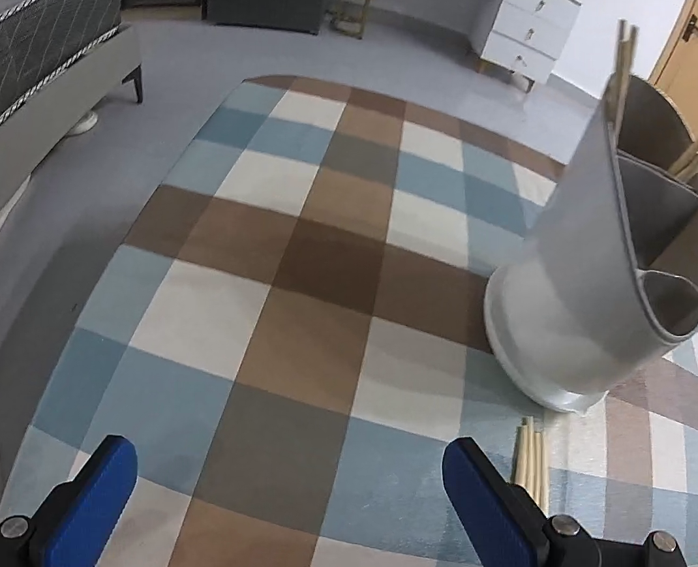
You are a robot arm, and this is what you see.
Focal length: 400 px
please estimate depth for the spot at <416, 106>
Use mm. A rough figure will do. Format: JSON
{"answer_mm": 430}
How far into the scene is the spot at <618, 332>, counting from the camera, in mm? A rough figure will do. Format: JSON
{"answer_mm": 159}
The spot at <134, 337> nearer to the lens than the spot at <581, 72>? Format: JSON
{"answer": true}
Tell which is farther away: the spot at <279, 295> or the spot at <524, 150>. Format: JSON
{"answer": "spot at <524, 150>"}
